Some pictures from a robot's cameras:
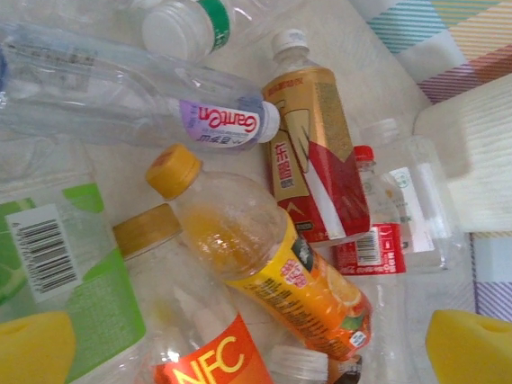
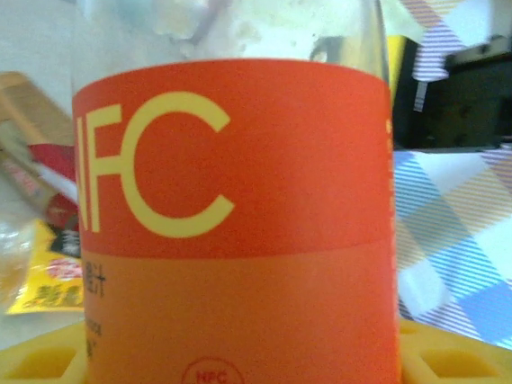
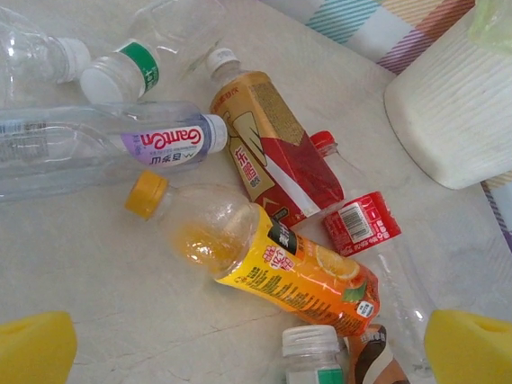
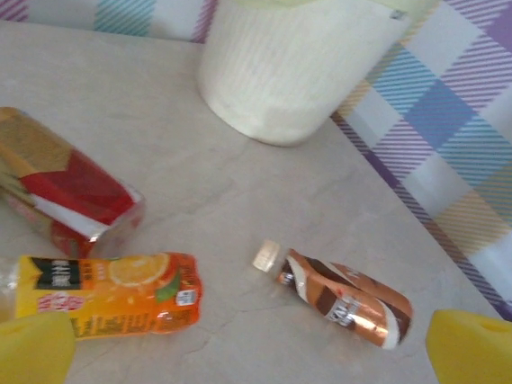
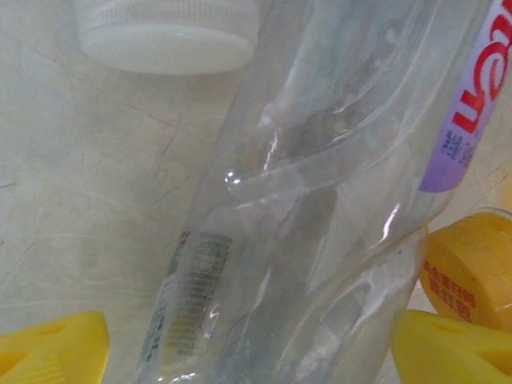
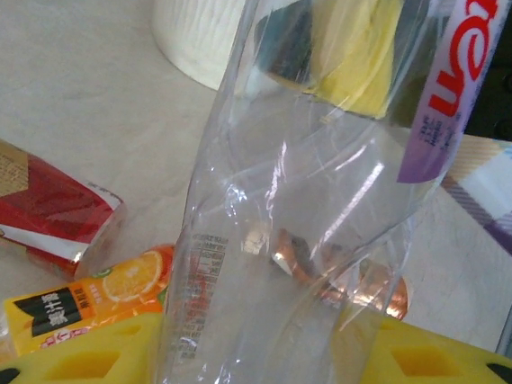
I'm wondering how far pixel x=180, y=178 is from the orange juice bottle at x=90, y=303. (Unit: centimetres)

approximately 17.7 cm

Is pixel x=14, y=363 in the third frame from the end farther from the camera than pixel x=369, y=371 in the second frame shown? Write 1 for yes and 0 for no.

1

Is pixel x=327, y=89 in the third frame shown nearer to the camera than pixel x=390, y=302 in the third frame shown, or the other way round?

pixel x=390, y=302 in the third frame shown

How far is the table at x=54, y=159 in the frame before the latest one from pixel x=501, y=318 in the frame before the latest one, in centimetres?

approximately 12.6 cm

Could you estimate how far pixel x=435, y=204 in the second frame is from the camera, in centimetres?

approximately 66.3 cm

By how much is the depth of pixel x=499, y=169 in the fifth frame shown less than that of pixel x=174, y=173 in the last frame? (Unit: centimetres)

24.7 cm

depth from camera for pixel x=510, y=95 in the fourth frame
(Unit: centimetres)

approximately 54.2 cm

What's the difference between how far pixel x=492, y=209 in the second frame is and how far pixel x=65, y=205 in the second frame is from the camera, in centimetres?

approximately 34.7 cm

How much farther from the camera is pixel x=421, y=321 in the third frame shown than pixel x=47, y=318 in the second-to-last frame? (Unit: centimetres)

26.1 cm

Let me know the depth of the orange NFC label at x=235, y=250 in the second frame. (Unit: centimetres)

approximately 4.3 cm

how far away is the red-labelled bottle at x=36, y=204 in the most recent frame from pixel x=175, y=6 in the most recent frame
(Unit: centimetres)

approximately 29.3 cm

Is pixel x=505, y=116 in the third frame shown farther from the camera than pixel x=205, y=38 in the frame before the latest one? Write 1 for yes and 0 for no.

1

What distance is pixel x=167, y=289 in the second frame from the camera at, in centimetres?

approximately 4.4 cm

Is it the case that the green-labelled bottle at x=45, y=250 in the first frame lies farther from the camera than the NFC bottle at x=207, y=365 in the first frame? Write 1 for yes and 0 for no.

0

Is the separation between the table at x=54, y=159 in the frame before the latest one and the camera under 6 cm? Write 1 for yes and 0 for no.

0

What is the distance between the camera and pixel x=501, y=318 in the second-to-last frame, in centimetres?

approximately 8.3 cm

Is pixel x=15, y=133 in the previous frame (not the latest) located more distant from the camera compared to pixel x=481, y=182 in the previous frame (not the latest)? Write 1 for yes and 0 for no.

0

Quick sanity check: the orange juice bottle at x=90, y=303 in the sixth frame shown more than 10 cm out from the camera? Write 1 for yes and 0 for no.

1

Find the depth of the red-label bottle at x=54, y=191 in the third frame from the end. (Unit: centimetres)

approximately 25.6 cm

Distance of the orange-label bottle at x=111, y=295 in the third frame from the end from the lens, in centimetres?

approximately 23.1 cm

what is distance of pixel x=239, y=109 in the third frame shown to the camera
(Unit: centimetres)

approximately 30.1 cm

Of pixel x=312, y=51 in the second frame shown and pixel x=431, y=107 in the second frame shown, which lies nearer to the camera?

pixel x=312, y=51 in the second frame shown

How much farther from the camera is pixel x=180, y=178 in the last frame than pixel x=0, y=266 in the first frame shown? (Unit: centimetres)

25.0 cm

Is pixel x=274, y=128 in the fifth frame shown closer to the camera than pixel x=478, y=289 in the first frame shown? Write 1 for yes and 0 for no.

1

